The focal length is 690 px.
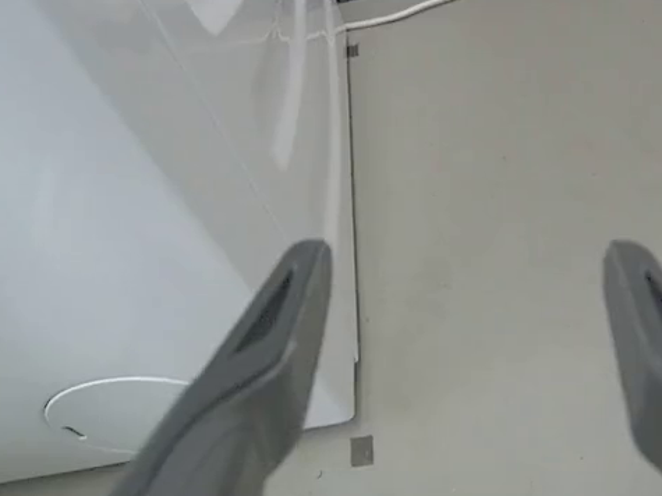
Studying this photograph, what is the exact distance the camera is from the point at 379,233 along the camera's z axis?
0.59 meters

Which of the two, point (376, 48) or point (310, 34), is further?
point (376, 48)

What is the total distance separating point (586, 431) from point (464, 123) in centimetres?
31.3

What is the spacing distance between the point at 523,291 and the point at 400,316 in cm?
9.8

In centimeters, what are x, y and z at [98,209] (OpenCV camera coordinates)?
(-9.0, -1.6, 28.6)

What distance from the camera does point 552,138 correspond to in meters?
0.59

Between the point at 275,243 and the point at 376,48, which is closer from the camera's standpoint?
the point at 275,243

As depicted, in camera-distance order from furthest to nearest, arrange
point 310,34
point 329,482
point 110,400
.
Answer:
point 310,34 → point 329,482 → point 110,400

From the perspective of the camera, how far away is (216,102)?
33.0cm

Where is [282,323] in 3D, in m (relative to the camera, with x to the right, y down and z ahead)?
(-0.006, 0.010, 0.093)

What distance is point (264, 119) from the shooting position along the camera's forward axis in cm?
39.8

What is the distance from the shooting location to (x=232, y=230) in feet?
1.05

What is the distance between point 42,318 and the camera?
0.35 meters

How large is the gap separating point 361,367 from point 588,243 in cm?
20.1

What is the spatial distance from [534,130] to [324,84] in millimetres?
193

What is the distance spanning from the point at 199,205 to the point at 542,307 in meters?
0.30

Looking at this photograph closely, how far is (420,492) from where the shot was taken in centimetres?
45.4

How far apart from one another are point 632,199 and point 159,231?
1.285ft

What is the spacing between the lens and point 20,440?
46.0 centimetres

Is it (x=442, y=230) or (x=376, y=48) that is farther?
(x=376, y=48)

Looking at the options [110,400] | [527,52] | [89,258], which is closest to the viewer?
[89,258]

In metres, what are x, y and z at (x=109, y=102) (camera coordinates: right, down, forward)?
(-0.074, -0.049, 0.243)

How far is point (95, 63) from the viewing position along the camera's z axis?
0.23 meters
